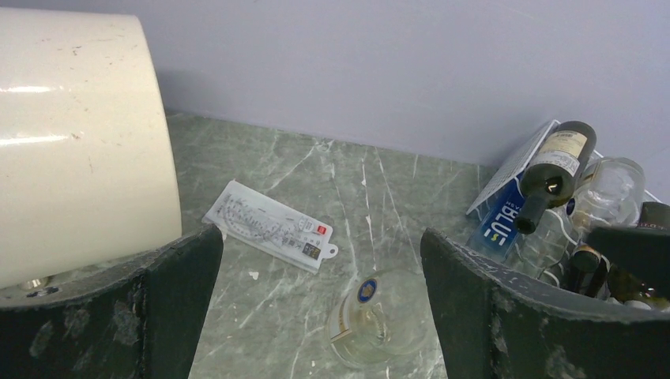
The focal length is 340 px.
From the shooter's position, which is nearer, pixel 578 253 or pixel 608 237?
pixel 608 237

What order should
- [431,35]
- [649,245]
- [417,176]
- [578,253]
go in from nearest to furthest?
[649,245] → [431,35] → [578,253] → [417,176]

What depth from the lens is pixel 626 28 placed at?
1.606 ft

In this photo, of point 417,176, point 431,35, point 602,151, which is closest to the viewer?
point 431,35

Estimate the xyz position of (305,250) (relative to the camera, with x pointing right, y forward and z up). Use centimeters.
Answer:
(-4.2, 49.4, -8.5)

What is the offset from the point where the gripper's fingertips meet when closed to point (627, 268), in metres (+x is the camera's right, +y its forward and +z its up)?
(0.190, 0.062, -0.031)

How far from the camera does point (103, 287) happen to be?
78 millimetres

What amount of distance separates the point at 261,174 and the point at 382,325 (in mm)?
316

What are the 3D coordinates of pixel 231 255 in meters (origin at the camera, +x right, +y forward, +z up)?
(-0.139, 0.463, -0.087)

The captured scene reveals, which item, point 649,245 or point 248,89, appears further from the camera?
point 248,89

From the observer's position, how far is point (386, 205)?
0.593m

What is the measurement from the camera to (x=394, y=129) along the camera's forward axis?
2.079ft

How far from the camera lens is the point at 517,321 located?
70mm

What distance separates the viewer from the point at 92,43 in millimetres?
266

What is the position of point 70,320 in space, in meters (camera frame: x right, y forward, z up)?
(-0.050, 0.064, -0.024)

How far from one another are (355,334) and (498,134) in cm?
50.3

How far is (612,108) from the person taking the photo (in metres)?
0.618

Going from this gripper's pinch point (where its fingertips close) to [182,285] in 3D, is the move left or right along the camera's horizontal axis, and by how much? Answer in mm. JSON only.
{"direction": "left", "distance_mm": 43}

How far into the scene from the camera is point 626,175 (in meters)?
0.540

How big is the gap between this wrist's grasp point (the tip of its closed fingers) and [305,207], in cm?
39.3

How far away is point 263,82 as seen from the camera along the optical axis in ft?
1.760

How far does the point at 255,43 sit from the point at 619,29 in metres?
0.526

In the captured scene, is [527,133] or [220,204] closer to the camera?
[220,204]

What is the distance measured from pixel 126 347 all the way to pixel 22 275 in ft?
0.964

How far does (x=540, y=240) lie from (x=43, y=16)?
0.721 m

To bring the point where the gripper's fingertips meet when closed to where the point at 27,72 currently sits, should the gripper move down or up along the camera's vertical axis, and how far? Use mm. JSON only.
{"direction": "up", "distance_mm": 101}

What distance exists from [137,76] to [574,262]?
0.691m
